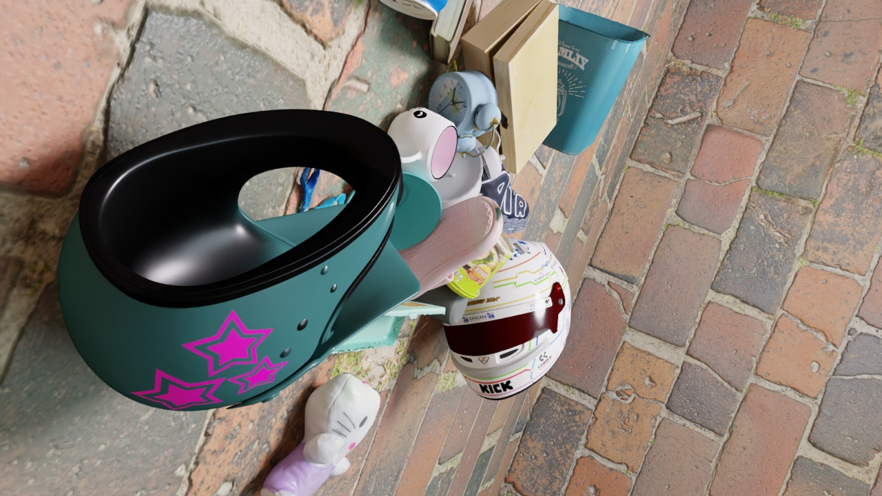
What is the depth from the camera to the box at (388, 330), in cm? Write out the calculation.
Opposite edges: (331, 353), (445, 309)
True size across the line of sight ≈ 16.4 cm
Apparent size = √((445 - 331)² + (353 - 309)²) = 122 px
Focal length ≈ 630 px
Distance from the camera = focal length × true size / apparent size = 630 × 16.4 / 122 = 84.7 cm
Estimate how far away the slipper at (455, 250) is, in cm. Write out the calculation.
Opposite edges: (409, 269), (498, 208)
True size across the line of sight ≈ 14.2 cm
Apparent size = √((498 - 409)² + (269 - 208)²) = 108 px
Distance from the camera = focal length × true size / apparent size = 630 × 14.2 / 108 = 82.8 cm
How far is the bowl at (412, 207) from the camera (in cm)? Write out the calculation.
Opposite edges: (416, 175), (398, 250)
True size across the line of sight ≈ 9.7 cm
Apparent size = √((416 - 398)² + (250 - 175)²) = 77 px
Distance from the camera = focal length × true size / apparent size = 630 × 9.7 / 77 = 79.4 cm
